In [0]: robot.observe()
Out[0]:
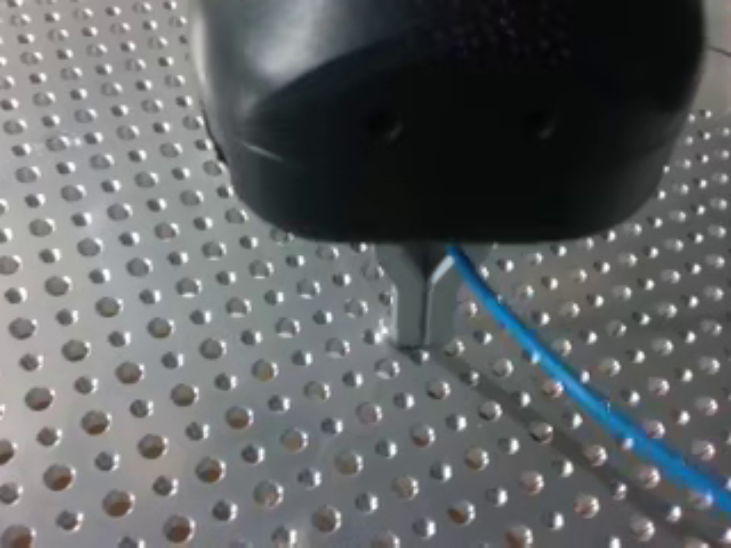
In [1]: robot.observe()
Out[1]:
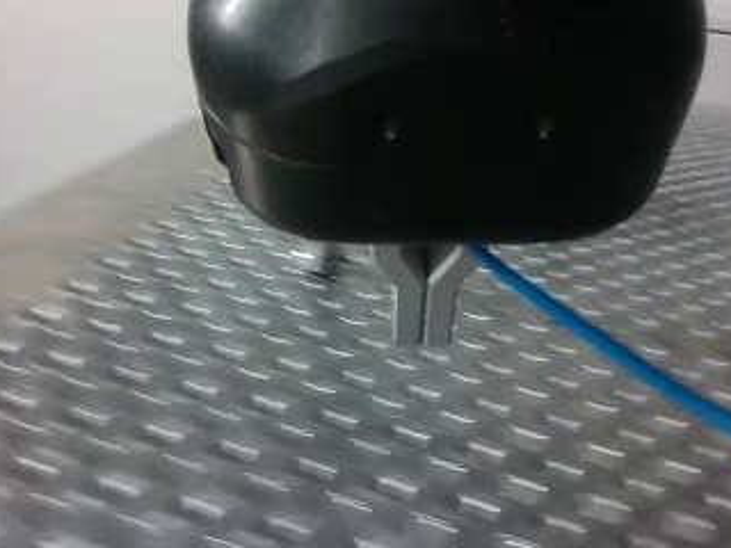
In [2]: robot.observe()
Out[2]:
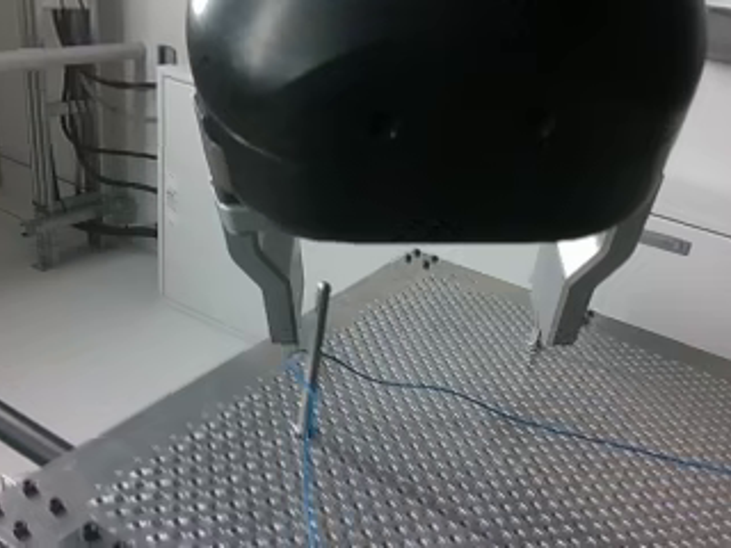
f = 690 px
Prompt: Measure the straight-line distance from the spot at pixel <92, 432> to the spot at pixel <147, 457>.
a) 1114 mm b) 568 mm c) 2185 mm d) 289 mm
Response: a

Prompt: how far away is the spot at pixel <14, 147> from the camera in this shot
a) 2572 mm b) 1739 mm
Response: a

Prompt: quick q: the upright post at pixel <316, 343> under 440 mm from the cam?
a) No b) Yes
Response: a

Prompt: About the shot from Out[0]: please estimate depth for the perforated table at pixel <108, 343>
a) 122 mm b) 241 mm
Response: b

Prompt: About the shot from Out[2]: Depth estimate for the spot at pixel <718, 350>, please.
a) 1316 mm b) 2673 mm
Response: a

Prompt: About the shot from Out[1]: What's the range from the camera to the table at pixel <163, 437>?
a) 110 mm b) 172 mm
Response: b

